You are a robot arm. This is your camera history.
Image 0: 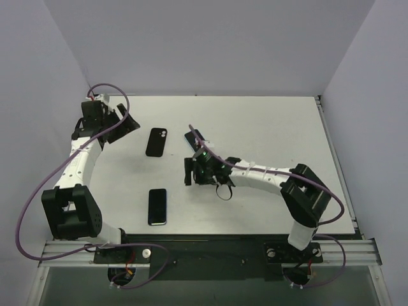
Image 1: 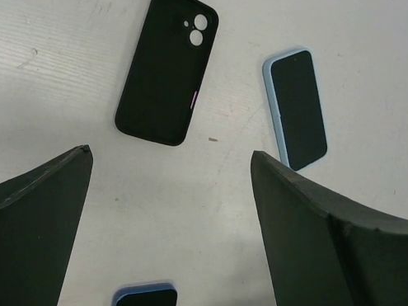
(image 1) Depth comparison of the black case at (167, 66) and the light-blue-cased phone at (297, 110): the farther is the light-blue-cased phone.
